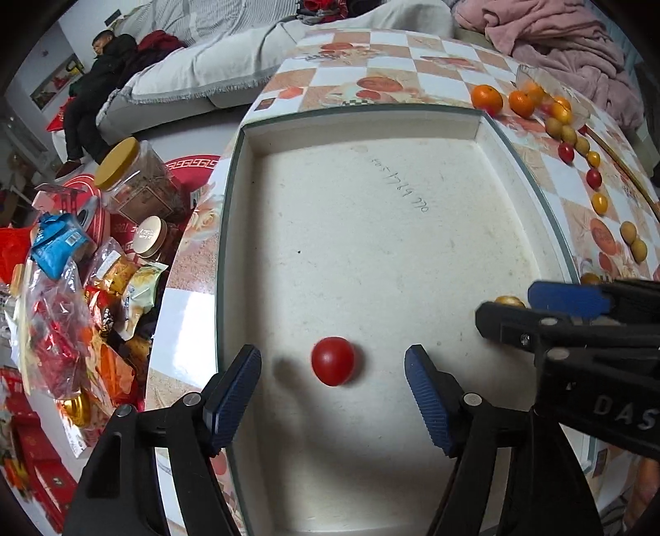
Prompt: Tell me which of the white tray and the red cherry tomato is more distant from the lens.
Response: the white tray

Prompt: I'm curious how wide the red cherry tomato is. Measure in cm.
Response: 2.1 cm

